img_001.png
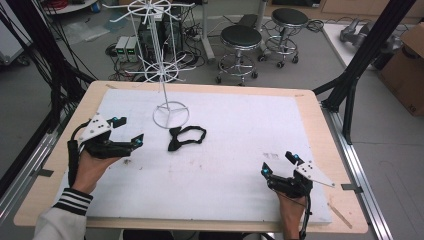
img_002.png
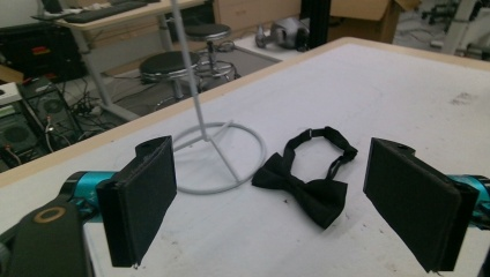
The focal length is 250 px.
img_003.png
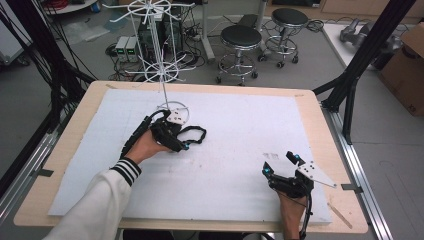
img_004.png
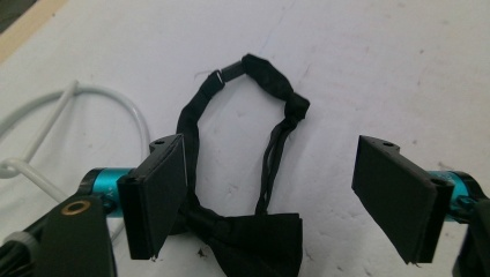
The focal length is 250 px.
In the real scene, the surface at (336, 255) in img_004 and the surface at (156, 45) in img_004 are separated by 199 millimetres, point to point.
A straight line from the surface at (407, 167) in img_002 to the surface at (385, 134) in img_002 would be 295 millimetres long.
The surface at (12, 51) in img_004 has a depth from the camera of 238 millimetres.
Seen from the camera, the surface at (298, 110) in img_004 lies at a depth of 155 millimetres.
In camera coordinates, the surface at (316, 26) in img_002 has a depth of 1420 millimetres.
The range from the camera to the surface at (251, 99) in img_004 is 175 millimetres.
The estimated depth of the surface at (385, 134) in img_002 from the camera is 334 millimetres.
